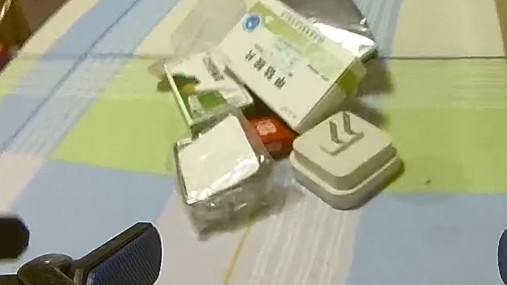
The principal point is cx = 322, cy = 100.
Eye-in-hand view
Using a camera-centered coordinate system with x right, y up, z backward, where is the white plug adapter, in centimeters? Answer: (1.0, -3.7, -35.5)
